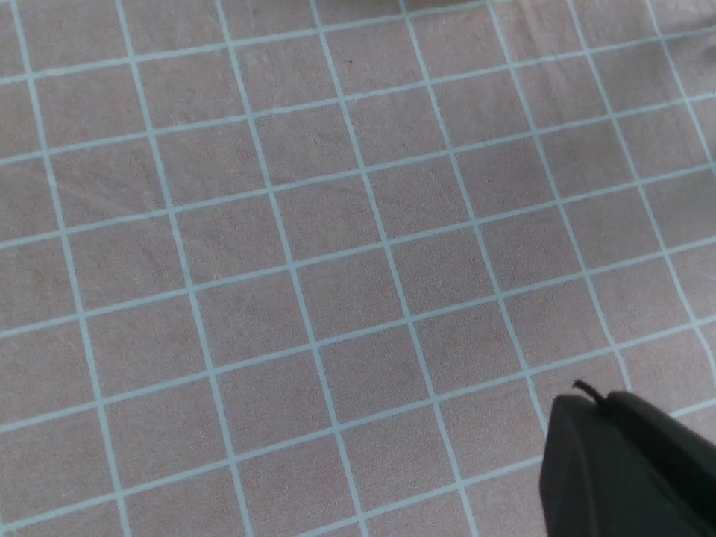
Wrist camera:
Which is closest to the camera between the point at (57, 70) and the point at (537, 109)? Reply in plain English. The point at (57, 70) sits closer.
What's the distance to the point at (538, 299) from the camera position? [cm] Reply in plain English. Estimated at 34.1 cm.
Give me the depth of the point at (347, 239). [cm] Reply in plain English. Maybe 32.7 cm.
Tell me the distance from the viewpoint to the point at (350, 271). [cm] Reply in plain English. 32.3 cm or so.
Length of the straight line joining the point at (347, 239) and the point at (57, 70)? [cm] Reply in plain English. Roughly 16.0 cm in a straight line.
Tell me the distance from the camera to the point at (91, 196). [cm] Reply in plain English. It's about 30.6 cm away.
